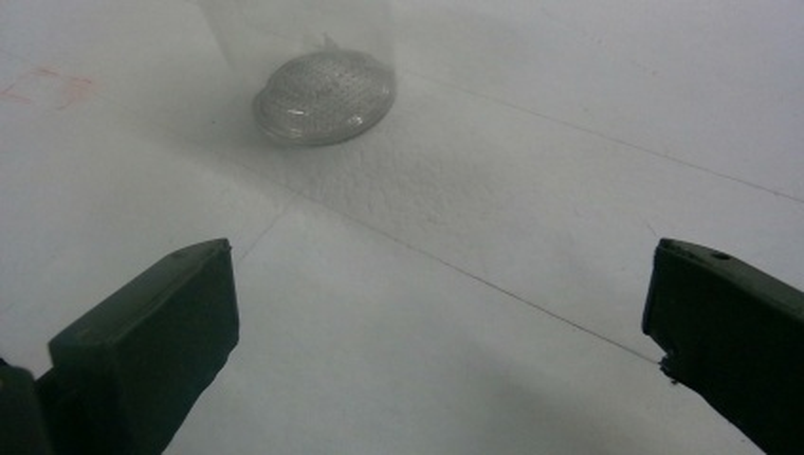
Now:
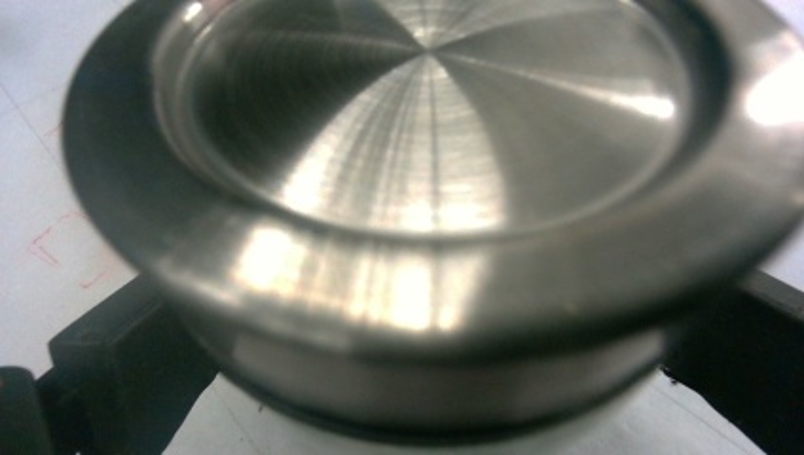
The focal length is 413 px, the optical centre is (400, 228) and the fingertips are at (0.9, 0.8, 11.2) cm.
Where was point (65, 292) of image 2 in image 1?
[44, 115]
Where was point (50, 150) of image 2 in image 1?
out of view
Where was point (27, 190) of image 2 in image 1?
out of view
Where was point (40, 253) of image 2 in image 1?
[12, 98]
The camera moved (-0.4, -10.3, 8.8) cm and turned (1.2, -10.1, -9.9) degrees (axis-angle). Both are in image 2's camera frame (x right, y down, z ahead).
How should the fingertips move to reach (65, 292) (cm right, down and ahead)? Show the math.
Same point in image 1: (44, 115)
Lens distortion: small
With the camera's turn undone = (44, 115) rotated by (-1.2, 10.1, 9.9) degrees = (176, 90)
Shift in y = 90 - 292 = -202 px
Pixels from centre = 90 - 228 = -138 px
Depth = (focal length * move down - pixels from centre * move ahead) / shift = (413 * (-10.3) - (-138) * 8.8) / (-202) = (-4253.9 - (-1214.4)) / (-202) = -3039.5 / (-202) = 15.0 cm
Right of the camera ~ -12.3 cm
Down from the camera ~ 2.4 cm
From the fingertips = (right, down, depth) - fingertips = (-12.3, 2.4, 15.0) - (0.9, 0.8, 11.2) = (-13.2, 1.6, 3.8) cm
Between the fingers? no
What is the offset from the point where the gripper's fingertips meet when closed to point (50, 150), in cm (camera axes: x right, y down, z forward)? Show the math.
Same point in image 1: out of view, so can't triangulate
Depth by eye ~ 21.0 cm
Right of the camera ~ -18.0 cm
Down from the camera ~ -4.0 cm
From the fingertips = (right, down, depth) - fingertips = (-18.0, -4.0, 21.0) - (0.9, 0.8, 11.2) = (-18.9, -4.8, 9.8) cm
Between the fingers? no
